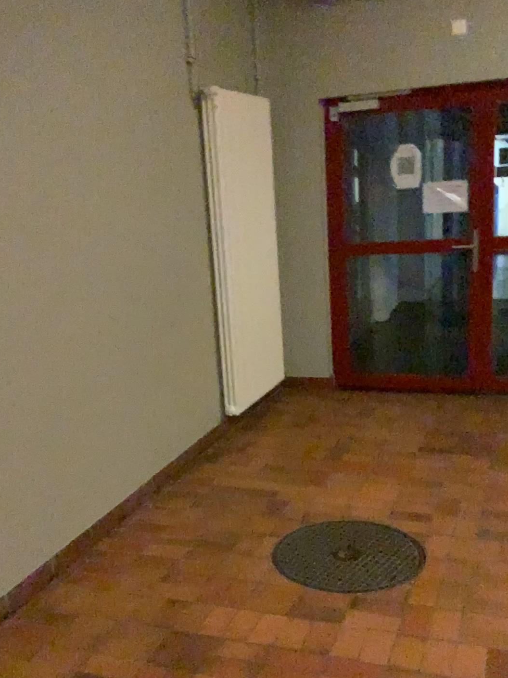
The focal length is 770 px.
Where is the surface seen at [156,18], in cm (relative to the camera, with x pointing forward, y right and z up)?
(413, -52, 170)

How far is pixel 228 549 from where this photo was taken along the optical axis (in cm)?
341

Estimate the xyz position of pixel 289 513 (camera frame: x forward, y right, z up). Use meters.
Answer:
(3.75, 0.18, -0.86)

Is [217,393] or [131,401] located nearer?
[131,401]

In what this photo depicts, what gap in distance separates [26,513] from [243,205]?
2569 millimetres

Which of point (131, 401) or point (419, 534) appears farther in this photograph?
point (131, 401)

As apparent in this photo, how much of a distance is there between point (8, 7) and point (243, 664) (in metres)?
2.58

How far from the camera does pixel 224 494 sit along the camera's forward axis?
13.1ft

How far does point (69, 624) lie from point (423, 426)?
8.87 feet

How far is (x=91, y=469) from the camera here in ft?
11.8

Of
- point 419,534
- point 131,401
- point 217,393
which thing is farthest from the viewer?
point 217,393

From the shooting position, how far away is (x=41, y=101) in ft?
10.5

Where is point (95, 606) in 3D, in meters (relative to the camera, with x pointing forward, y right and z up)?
(2.96, -0.63, -1.05)

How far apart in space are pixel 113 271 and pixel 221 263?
113cm

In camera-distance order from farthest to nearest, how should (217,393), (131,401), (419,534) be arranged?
(217,393), (131,401), (419,534)

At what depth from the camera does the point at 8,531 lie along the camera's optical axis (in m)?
3.01

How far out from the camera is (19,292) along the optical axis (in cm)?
308

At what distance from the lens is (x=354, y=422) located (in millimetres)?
4953

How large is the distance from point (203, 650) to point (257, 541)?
848mm

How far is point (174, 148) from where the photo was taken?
4403 mm

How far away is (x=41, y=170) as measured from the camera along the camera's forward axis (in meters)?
3.20

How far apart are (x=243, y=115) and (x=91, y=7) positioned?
161 cm
